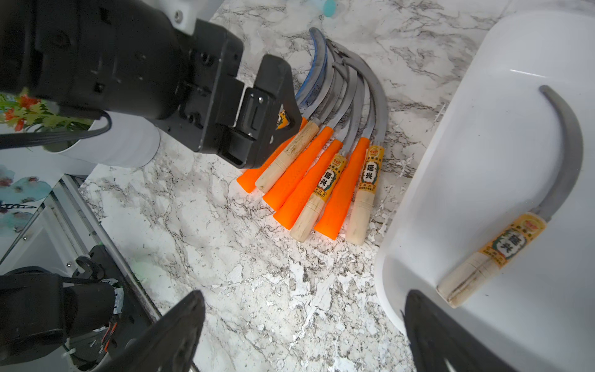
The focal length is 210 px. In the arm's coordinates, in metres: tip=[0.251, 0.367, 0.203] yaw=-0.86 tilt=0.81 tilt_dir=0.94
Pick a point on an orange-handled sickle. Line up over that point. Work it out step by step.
Orange-handled sickle: pixel (329, 225)
Where the gripper would land: (332, 274)
Offset right in the image ≈ -0.001 m
Offset up in the image ≈ 0.057 m
Image right, in the arm's axes = (cos(yaw), sin(yaw)) = (cos(-0.86), sin(-0.86)) = (0.652, -0.758)
Image up, in the arm's axes = (-sin(yaw), cos(yaw)) = (0.758, 0.652)
Move = offset right · image right + offset up · image up = -0.001 · (0.652, -0.758) + 0.057 · (0.758, 0.652) = (0.043, 0.038) m
New position = tip + move = (0.251, 0.367) + (0.043, 0.038) = (0.294, 0.405) m
Length of the move = √(0.043² + 0.038²) = 0.057 m
Already lined up (within 0.02 m)? 0.057 ≥ 0.02, so no
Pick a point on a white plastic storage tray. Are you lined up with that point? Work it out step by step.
White plastic storage tray: pixel (488, 167)
Where the gripper would land: (332, 274)
Offset right in the image ≈ 0.199 m
Offset up in the image ≈ 0.121 m
Image right, in the arm's axes = (cos(yaw), sin(yaw)) = (cos(-0.86), sin(-0.86)) = (0.652, -0.758)
Image up, in the arm's axes = (-sin(yaw), cos(yaw)) = (0.758, 0.652)
Move = offset right · image right + offset up · image up = 0.199 · (0.652, -0.758) + 0.121 · (0.758, 0.652) = (0.221, -0.072) m
New position = tip + move = (0.251, 0.367) + (0.221, -0.072) = (0.472, 0.295) m
Length of the move = √(0.221² + (-0.072)²) = 0.232 m
Lined up (within 0.02 m)? 0.232 ≥ 0.02, so no
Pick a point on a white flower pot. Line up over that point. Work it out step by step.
White flower pot: pixel (127, 146)
Where the gripper would land: (332, 274)
Offset right in the image ≈ -0.333 m
Offset up in the image ≈ 0.184 m
Image right, in the arm's axes = (cos(yaw), sin(yaw)) = (cos(-0.86), sin(-0.86)) = (0.652, -0.758)
Image up, in the arm's axes = (-sin(yaw), cos(yaw)) = (0.758, 0.652)
Move = offset right · image right + offset up · image up = -0.333 · (0.652, -0.758) + 0.184 · (0.758, 0.652) = (-0.078, 0.372) m
New position = tip + move = (0.251, 0.367) + (-0.078, 0.372) = (0.173, 0.739) m
Length of the move = √((-0.078)² + 0.372²) = 0.380 m
Already lined up (within 0.02 m)? 0.380 ≥ 0.02, so no
